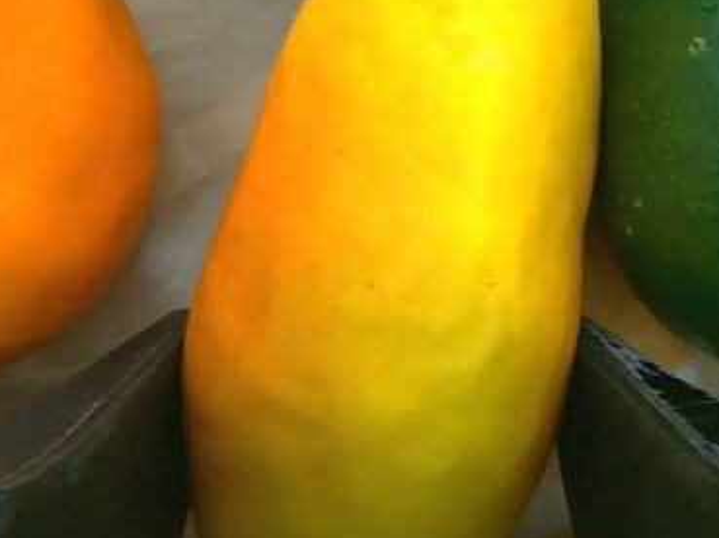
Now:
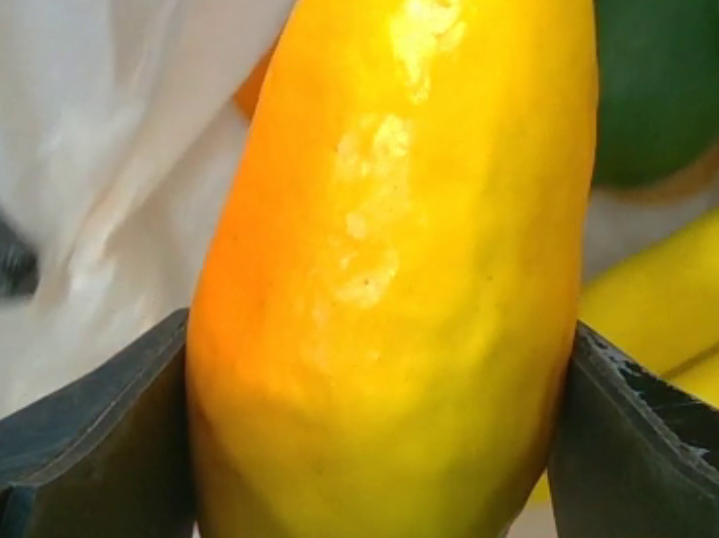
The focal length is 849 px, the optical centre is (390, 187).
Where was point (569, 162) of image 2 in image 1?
moved
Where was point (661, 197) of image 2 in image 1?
hidden
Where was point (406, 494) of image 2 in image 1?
moved
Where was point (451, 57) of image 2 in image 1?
moved
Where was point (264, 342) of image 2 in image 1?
moved
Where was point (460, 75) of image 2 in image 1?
moved
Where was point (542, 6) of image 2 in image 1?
moved
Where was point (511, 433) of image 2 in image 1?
moved
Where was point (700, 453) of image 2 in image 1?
on the gripper
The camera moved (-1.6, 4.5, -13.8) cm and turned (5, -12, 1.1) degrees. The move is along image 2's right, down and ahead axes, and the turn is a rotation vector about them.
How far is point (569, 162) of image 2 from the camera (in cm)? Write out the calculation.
Match in image 1: it moved, so can't triangulate
Depth ≈ 11.1 cm
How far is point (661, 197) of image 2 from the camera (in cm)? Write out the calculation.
Match in image 1: hidden, so can't triangulate
Depth ≈ 27.6 cm
